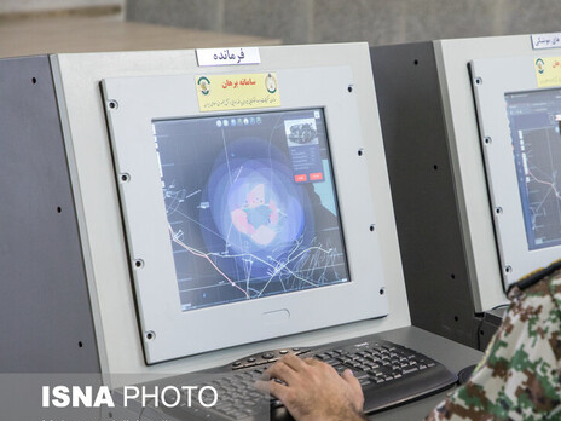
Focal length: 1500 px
### How far away from the viewer does the keyboard sit?
About 2.04 metres.

